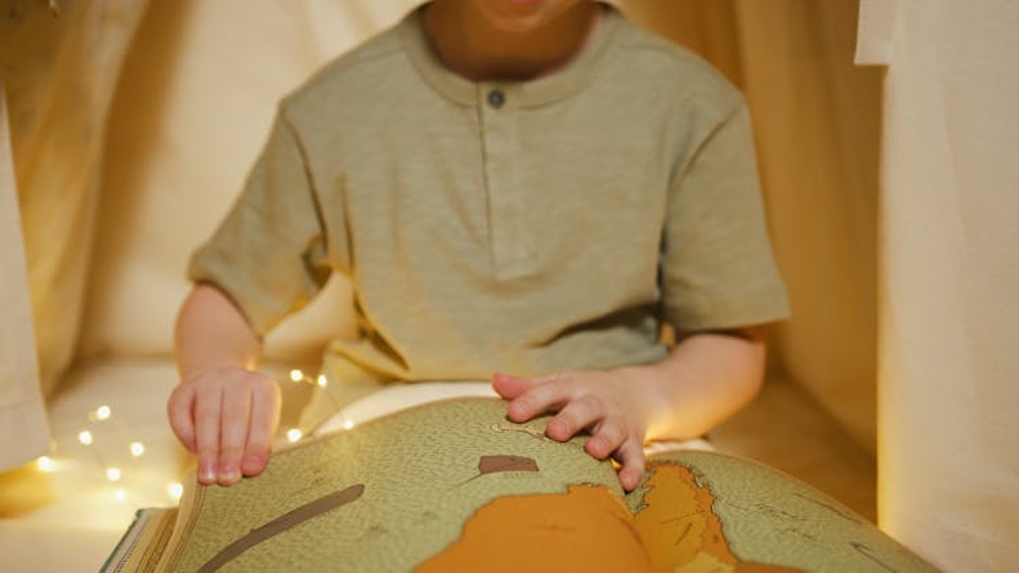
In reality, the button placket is 2 centimetres wide.
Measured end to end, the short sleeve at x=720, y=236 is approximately 15 centimetres.
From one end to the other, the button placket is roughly 12 centimetres.
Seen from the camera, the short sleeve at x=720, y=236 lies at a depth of 92 centimetres.
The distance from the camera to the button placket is 91 centimetres.
